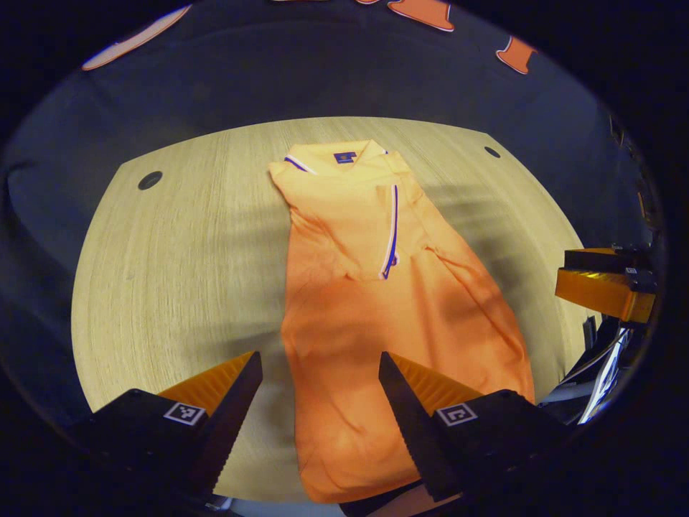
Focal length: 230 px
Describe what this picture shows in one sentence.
A partly folded orange shirt with striped trim lies on a light wood-grain table, with two gripper fingers in the foreground and dark fabric behind.

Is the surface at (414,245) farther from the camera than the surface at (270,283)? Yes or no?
yes

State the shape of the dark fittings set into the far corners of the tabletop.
Round

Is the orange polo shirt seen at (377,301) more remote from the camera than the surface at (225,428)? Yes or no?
yes

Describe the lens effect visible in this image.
Wide fisheye distortion with dark corners

